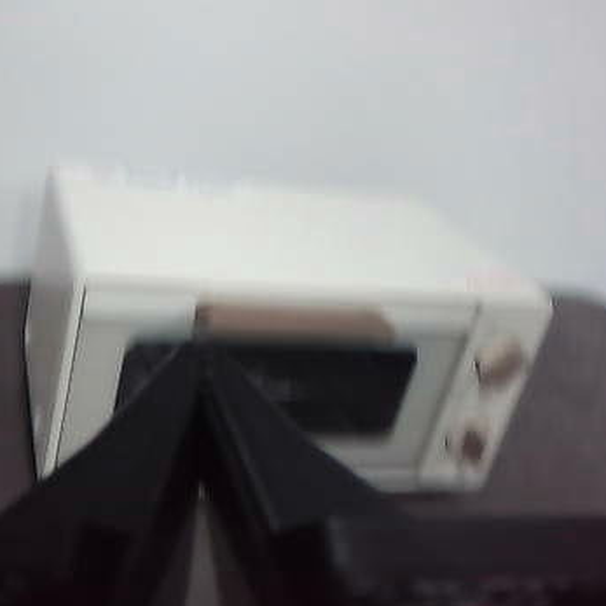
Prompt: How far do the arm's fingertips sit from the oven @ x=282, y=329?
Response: 0.408 meters

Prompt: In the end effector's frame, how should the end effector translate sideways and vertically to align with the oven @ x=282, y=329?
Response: 0.054 meters to the right; 0.187 meters down

